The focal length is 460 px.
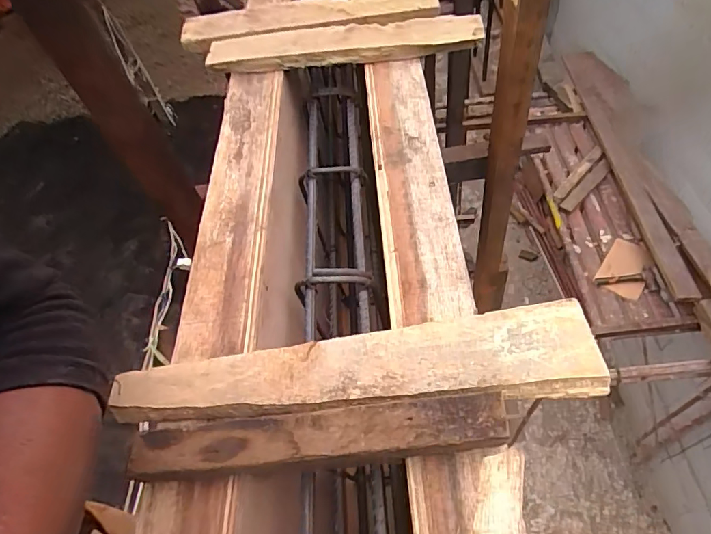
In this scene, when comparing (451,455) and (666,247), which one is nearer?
(451,455)

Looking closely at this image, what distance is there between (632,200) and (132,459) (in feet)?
7.206

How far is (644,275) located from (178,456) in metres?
2.033

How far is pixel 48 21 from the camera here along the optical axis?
2.209 ft

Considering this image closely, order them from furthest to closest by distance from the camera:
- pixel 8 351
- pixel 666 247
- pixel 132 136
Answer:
pixel 666 247
pixel 132 136
pixel 8 351

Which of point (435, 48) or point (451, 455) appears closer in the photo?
point (451, 455)

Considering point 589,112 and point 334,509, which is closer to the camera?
point 334,509

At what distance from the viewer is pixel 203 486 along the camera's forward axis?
318mm

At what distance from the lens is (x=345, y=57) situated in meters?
0.566

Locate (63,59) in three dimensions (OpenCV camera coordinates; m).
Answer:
(-0.421, -0.302, 0.705)

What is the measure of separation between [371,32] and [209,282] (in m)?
0.373

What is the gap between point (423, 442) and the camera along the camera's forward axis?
0.279 meters

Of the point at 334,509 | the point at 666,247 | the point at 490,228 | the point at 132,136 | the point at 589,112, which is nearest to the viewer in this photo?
the point at 334,509

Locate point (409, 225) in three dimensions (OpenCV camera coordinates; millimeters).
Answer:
(51, -38, 419)

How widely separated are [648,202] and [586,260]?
35.7 cm

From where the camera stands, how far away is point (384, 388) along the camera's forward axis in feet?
1.042

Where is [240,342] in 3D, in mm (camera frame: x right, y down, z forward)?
(-91, 60, 377)

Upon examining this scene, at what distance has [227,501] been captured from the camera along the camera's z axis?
1.017ft

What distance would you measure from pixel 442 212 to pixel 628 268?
1.833m

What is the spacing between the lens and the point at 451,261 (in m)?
0.388

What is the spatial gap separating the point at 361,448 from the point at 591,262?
201.4 cm

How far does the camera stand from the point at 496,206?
1.033 meters

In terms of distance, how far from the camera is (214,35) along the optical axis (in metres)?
0.612
